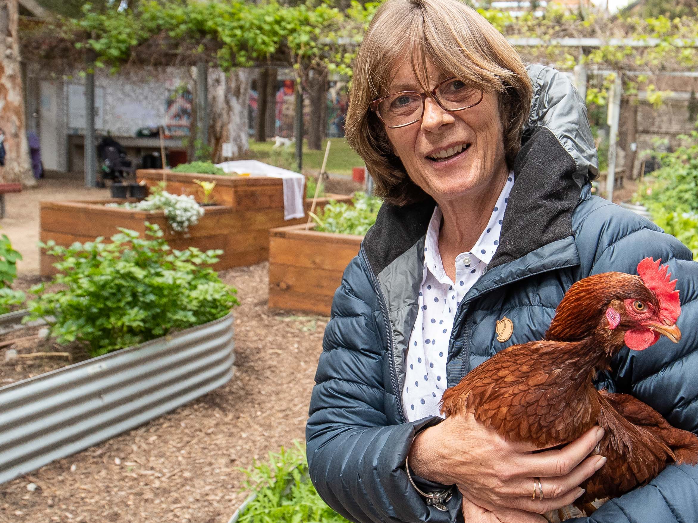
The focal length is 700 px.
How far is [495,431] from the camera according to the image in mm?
958

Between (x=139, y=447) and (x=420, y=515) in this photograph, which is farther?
(x=139, y=447)

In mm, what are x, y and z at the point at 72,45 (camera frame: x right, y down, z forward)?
(-5398, -4357, 14864)

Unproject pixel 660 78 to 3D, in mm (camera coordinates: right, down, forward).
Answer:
(6641, -3885, 13910)

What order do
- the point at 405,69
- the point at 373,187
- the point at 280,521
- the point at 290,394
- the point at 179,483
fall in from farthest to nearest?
the point at 290,394 > the point at 179,483 > the point at 280,521 > the point at 373,187 > the point at 405,69

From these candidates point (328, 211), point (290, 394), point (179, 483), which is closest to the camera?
point (179, 483)

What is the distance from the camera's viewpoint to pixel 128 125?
16905 millimetres

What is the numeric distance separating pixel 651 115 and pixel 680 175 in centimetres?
1012

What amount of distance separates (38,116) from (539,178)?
61.0ft

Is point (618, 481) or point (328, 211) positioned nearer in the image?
point (618, 481)

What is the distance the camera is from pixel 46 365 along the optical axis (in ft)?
13.7

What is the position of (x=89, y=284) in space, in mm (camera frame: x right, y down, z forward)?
(-1338, 111, 3990)

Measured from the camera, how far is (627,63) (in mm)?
8919

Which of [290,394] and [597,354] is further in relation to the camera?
[290,394]

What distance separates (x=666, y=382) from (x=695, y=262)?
0.18m

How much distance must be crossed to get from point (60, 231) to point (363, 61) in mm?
6633

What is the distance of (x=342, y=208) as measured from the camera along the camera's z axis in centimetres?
682

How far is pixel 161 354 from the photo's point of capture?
13.7 ft

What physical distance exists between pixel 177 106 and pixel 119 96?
136cm

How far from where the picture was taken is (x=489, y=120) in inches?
45.7

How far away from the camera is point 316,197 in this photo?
7159 millimetres

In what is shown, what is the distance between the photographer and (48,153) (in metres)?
18.7

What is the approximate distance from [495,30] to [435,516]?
82 cm
